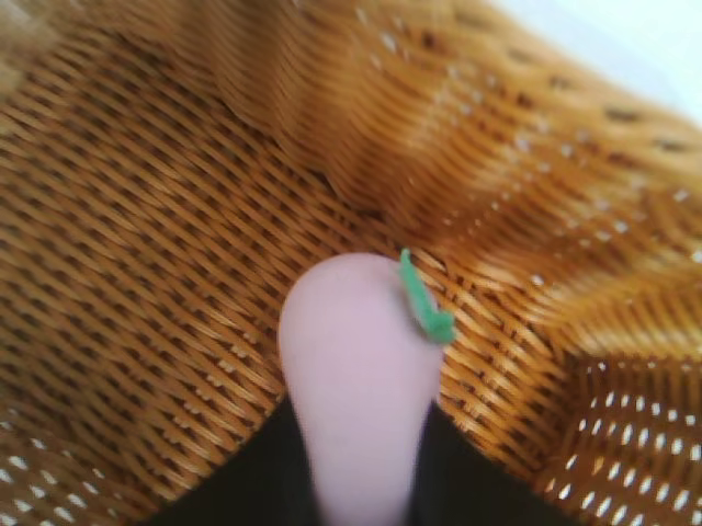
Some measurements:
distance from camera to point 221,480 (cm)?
7.3 cm

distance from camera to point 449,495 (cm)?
7.0 cm

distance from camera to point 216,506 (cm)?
6.6 cm

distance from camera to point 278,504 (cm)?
6.7 cm

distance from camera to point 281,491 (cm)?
7.0 cm

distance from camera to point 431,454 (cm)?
8.1 cm

